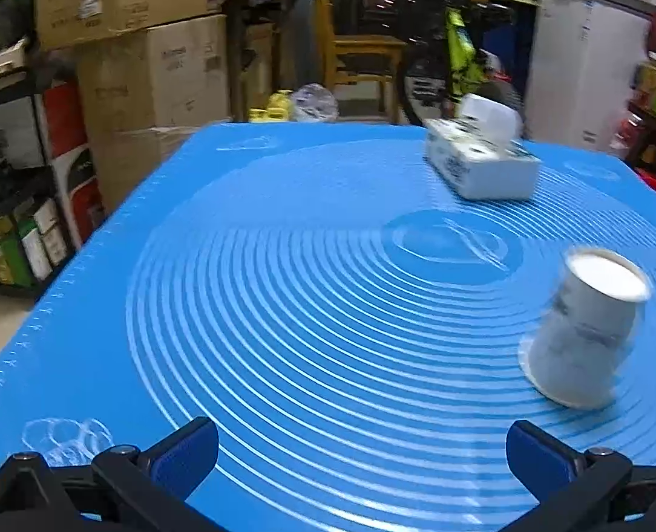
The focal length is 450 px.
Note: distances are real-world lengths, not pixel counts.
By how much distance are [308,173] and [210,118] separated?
2.852 ft

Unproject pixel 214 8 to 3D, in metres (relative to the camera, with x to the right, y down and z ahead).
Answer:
(-0.339, -0.753, 1.136)

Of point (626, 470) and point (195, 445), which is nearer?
point (626, 470)

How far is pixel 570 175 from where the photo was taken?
1.785 ft

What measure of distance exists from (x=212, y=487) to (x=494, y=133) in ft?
1.416

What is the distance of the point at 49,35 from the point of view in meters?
0.832

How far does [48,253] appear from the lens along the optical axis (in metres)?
1.055

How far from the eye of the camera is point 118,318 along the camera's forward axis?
31.0 centimetres

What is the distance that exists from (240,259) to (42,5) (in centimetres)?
98.1

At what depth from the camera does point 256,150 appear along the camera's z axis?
584 millimetres

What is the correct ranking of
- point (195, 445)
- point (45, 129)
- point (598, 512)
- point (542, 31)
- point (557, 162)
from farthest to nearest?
point (542, 31) → point (45, 129) → point (557, 162) → point (195, 445) → point (598, 512)

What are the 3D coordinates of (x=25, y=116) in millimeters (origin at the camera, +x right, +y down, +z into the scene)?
(-785, -408, 937)

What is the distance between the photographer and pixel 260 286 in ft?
1.109

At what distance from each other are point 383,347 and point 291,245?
14.1cm

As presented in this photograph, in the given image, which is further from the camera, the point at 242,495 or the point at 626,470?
the point at 242,495

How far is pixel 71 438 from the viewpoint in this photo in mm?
221

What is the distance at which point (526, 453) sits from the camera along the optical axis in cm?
11.4

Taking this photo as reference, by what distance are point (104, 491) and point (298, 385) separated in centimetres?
18.3

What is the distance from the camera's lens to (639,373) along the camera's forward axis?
0.254 meters

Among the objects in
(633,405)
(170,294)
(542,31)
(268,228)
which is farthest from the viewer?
(542,31)

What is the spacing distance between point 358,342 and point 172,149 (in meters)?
0.960

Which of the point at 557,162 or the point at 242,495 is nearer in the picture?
the point at 242,495

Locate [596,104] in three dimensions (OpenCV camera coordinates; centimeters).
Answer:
(92.4, -60.0, 132.5)
